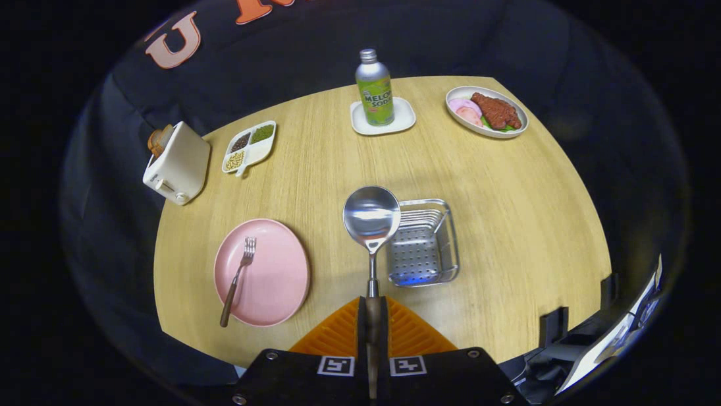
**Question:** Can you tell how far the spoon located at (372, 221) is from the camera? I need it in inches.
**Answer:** 6.3

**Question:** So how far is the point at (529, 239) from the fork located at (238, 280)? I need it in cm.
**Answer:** 51.4

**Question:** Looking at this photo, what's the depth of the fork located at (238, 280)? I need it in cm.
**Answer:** 33.2

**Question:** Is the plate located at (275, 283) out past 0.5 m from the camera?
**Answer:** no

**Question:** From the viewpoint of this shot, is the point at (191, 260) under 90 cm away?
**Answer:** yes

